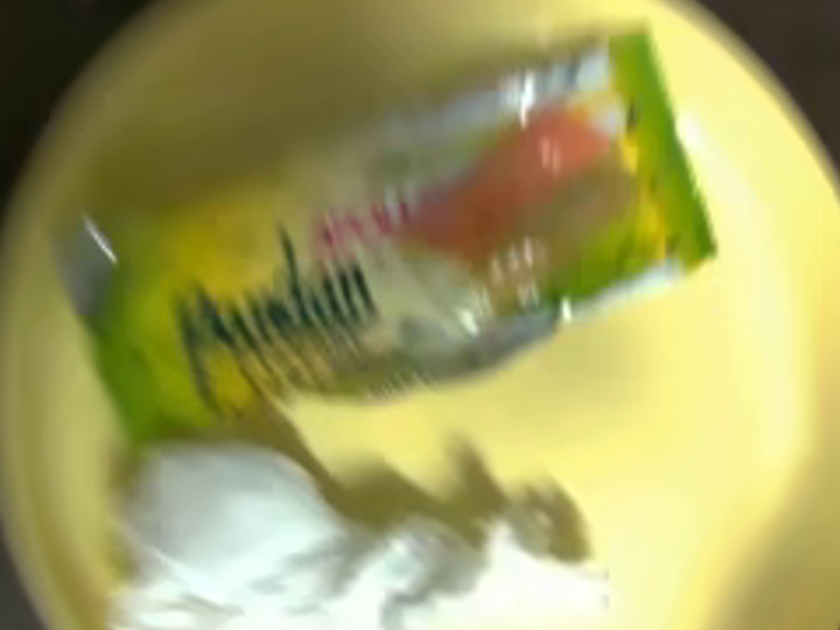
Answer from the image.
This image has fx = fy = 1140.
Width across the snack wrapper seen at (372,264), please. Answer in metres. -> I'd put it at 0.053 metres.
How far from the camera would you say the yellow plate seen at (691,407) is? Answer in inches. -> Approximately 10.0 inches.
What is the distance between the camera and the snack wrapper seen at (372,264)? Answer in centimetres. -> Roughly 23.0 centimetres.
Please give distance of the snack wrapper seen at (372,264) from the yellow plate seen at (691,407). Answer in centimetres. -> About 8.0 centimetres.
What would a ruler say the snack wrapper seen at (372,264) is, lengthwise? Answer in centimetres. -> Around 12.9 centimetres long.
